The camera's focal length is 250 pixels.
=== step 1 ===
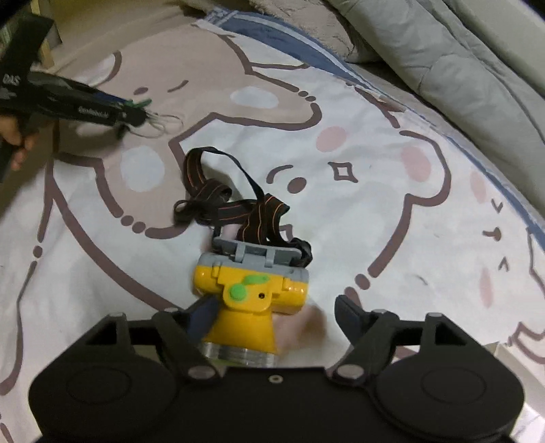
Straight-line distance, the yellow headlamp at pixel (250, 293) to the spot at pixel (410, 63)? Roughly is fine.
Just about 49 centimetres.
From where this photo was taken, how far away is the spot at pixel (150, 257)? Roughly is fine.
About 19 centimetres.
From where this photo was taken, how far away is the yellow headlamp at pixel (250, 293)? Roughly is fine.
Its depth is about 13 centimetres.
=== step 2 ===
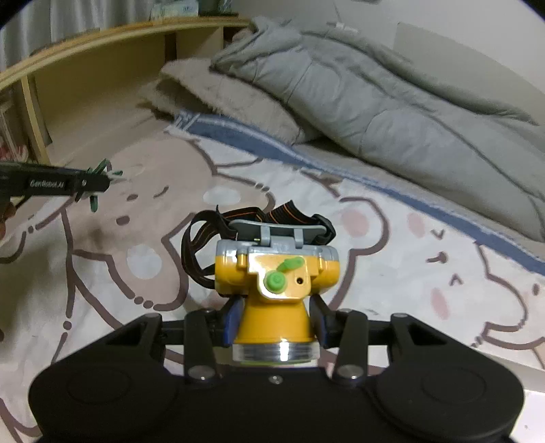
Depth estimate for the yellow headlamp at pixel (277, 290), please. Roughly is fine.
The camera is 11 centimetres from the yellow headlamp at pixel (277, 290).
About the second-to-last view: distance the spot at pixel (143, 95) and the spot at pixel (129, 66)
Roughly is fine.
They're about 9 centimetres apart.
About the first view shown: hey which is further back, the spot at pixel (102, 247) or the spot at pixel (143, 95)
I'd go with the spot at pixel (143, 95).
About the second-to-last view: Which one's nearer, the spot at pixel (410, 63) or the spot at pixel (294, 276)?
the spot at pixel (294, 276)
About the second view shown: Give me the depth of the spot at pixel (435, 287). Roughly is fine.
About 30 centimetres from the camera.
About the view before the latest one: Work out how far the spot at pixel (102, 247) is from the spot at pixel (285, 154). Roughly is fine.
About 20 centimetres, straight-line.
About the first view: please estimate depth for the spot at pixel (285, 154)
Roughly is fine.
Roughly 26 centimetres from the viewpoint.
